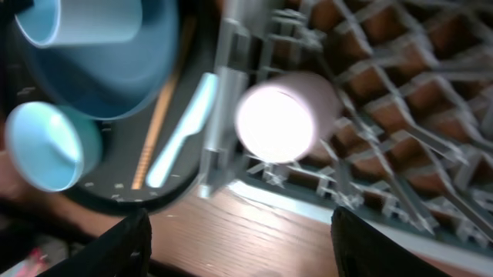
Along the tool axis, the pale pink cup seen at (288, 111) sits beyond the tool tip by 0.085 m.
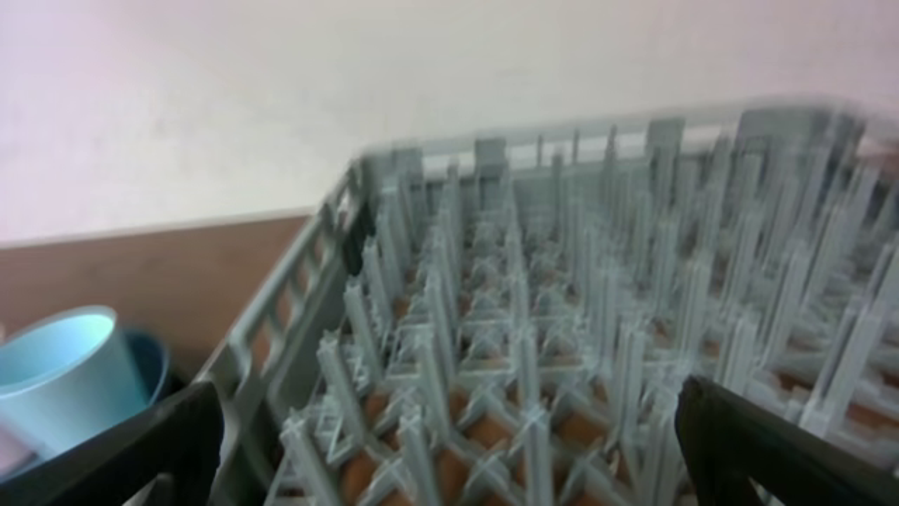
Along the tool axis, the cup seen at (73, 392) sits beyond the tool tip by 0.134 m.
